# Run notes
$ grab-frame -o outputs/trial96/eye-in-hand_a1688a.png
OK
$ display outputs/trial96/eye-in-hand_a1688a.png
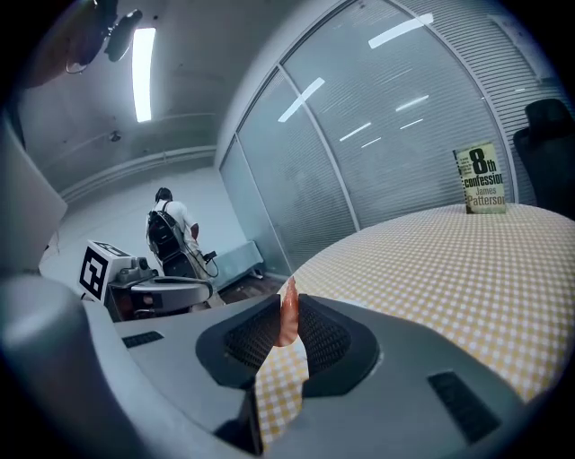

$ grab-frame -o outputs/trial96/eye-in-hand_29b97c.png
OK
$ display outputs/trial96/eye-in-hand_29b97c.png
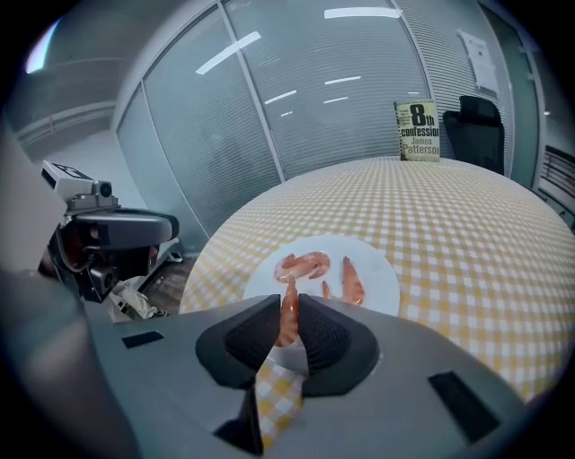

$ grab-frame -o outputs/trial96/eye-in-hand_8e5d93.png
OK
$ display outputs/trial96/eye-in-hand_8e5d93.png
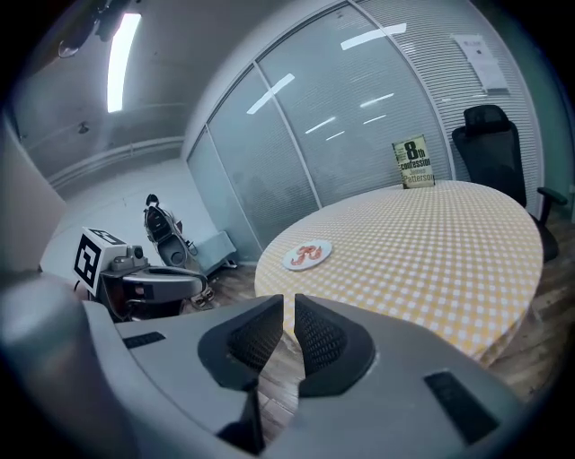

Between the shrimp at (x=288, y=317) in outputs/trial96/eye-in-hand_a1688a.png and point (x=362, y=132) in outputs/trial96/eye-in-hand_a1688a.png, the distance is one thousand thirty millimetres.
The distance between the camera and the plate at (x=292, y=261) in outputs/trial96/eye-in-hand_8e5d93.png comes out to three hundred ninety-five millimetres.
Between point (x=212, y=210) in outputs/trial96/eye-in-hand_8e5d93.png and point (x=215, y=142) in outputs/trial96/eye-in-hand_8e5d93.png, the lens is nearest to point (x=215, y=142) in outputs/trial96/eye-in-hand_8e5d93.png.
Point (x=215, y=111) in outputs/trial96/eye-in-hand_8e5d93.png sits one thousand three hundred twelve millimetres from the camera.
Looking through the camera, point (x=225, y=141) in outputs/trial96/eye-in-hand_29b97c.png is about eight hundred forty millimetres away.
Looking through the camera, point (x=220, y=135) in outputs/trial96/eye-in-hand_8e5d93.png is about one thousand four hundred fifty-two millimetres away.
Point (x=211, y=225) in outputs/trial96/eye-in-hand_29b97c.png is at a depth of one thousand three hundred fifty-two millimetres.
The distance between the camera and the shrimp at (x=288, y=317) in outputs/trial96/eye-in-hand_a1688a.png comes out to one hundred three millimetres.
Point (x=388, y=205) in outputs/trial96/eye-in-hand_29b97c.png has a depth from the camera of two hundred thirteen millimetres.
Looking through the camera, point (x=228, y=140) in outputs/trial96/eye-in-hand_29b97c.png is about eight hundred thirty-three millimetres away.
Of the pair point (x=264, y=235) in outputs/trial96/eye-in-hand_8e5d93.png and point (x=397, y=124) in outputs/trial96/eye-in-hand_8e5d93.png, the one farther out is point (x=264, y=235) in outputs/trial96/eye-in-hand_8e5d93.png.
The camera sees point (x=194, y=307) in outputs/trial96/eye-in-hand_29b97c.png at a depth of one hundred fifty millimetres.
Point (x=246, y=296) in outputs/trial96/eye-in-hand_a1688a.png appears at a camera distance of two thousand twenty-seven millimetres.
